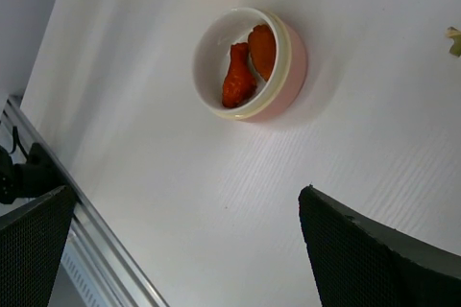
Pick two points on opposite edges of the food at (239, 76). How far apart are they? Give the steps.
Real span: about 2.8 cm
Edge pixels: (226, 75), (253, 77)
Span in the image = sqrt((253 - 226)^2 + (77 - 75)^2) = 27 px
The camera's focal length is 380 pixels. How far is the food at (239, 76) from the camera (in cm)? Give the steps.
Depth = focal length * real span / span in the image = 380 * 2.8 / 27 = 39.4 cm
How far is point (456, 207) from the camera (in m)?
0.283
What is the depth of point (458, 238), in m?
0.281
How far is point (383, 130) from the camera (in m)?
0.325
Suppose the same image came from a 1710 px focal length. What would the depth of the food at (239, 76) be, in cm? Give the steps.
Depth = focal length * real span / span in the image = 1710 * 2.8 / 27 = 177.3 cm
